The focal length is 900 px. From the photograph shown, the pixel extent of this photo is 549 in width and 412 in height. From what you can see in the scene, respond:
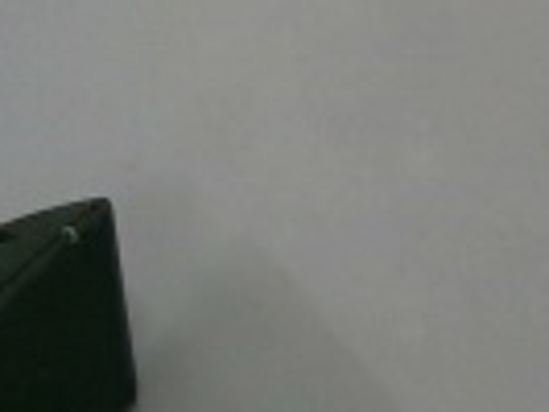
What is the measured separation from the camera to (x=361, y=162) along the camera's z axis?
10.8cm

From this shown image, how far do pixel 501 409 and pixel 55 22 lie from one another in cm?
7.7

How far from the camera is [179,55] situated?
0.120 meters

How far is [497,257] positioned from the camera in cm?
10.0

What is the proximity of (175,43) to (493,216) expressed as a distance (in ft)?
0.157

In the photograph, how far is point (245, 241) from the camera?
107 mm

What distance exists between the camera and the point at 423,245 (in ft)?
0.336

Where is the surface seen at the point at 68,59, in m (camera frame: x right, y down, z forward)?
(-0.025, -0.019, 0.124)

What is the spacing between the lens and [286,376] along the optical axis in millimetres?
100

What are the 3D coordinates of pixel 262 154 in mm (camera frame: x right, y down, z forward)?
(-1, -6, 112)

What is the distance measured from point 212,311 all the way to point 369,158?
0.083 feet

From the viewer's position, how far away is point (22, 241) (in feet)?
0.267

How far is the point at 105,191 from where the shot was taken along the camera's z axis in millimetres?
114

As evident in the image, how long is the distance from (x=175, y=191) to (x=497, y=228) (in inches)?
1.52

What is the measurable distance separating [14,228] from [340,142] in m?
0.041

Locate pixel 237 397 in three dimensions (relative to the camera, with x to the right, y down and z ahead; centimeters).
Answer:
(-0.3, 2.0, 10.0)

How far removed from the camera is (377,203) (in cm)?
10.6

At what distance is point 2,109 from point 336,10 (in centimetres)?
4.4
